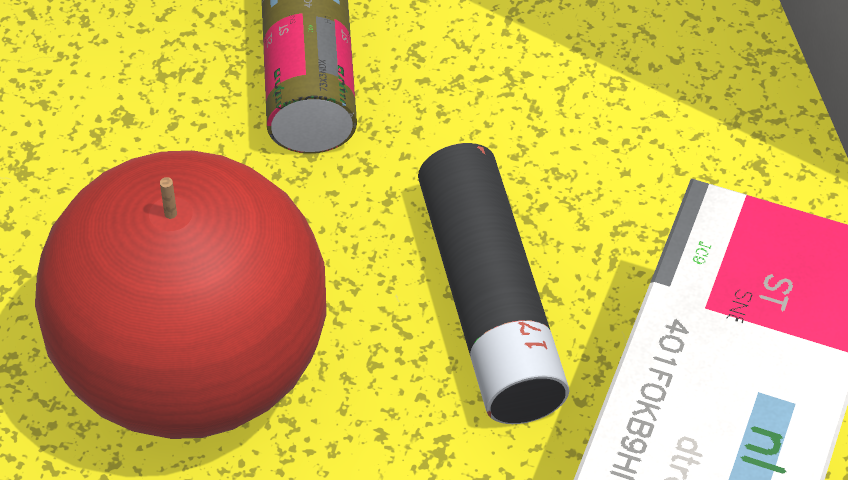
**Question:** Please tell me the depth of the battery seen at x=492, y=285 as seen from the camera. Report lengths in cm. Tell me briefly.
**Answer:** I'd estimate 46 cm.

**Question:** From this vantage point, how far off is pixel x=701, y=217 in cm? Tell me briefly.
**Answer:** Around 45 cm.

**Question:** Calculate the distance from pixel x=125, y=205 to the battery seen at x=492, y=285. Report lengths in cm. Tell me briefly.
**Answer:** About 8 cm, straight-line.

**Question:** What's the range from the camera to pixel x=92, y=363 in cm? Tell me briefly.
**Answer:** That's 43 cm.

**Question:** From where this photo was taken, how far away is pixel x=125, y=205 in cm? Tell me briefly.
**Answer:** I'd estimate 43 cm.

**Question:** What distance separates pixel x=556, y=341 from the camera in cm? Tell me briefly.
**Answer:** 48 cm, roughly.

